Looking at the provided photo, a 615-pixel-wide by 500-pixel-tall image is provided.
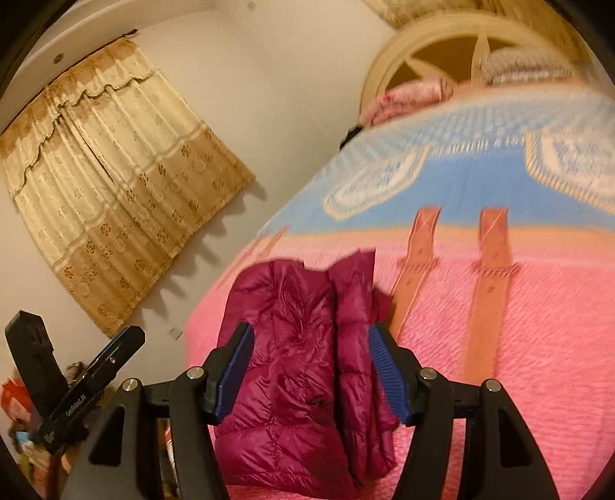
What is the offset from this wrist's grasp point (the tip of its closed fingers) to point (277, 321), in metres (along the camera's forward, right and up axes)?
(0.118, -0.036, -0.024)

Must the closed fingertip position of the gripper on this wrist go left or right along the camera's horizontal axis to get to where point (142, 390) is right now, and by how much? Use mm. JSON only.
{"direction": "left", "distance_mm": 60}

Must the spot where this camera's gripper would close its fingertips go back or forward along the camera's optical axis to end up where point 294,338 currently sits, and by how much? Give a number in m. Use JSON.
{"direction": "forward", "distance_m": 0.093}

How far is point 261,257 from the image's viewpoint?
0.657 metres

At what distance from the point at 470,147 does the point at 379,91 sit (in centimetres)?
140.6

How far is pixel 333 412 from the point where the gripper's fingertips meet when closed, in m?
0.089

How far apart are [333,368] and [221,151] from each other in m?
1.649

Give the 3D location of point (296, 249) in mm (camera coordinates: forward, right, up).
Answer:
(556, -31, 37)

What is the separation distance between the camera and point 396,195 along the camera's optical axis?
18.11 inches

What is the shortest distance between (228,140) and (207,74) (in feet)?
2.272

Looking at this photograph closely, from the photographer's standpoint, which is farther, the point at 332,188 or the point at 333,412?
the point at 332,188

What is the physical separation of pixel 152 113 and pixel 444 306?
184.8cm

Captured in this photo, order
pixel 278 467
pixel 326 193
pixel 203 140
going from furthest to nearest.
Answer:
pixel 203 140
pixel 326 193
pixel 278 467

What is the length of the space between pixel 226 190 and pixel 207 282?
25.40 inches

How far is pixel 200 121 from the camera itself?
129.9 cm

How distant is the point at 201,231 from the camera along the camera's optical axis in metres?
1.460

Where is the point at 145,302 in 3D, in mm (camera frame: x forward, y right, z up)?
(1237, -1060, -243)

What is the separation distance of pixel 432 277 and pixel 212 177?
153.5cm

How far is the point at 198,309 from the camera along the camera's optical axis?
0.689 meters

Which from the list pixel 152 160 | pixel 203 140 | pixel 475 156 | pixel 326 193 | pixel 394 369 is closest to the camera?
pixel 394 369

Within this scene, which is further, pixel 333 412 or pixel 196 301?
pixel 196 301

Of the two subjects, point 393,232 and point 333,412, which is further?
point 393,232

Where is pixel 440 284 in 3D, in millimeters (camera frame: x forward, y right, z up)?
(250, 155, -24)

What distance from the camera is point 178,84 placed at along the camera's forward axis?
1196 millimetres

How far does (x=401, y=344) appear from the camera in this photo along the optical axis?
229 millimetres

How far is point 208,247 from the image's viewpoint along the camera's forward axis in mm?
1493

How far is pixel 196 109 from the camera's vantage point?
52.16 inches
